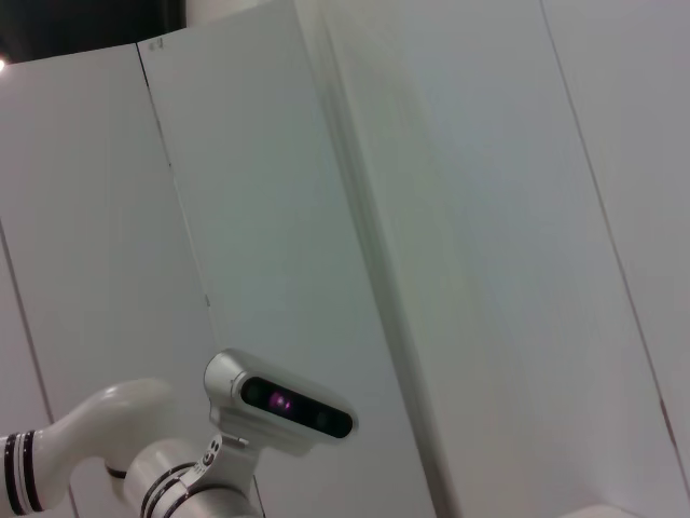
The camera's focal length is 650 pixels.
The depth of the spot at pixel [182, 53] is 1.55 m.
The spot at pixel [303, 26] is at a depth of 1.53 m.
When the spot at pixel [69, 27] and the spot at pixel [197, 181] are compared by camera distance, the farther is the spot at pixel [69, 27].
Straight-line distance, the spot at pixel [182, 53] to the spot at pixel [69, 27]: 3.03 m.
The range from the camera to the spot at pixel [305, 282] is 1.51 m.
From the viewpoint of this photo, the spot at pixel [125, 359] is 1.50 m away.
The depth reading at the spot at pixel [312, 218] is 1.51 m.
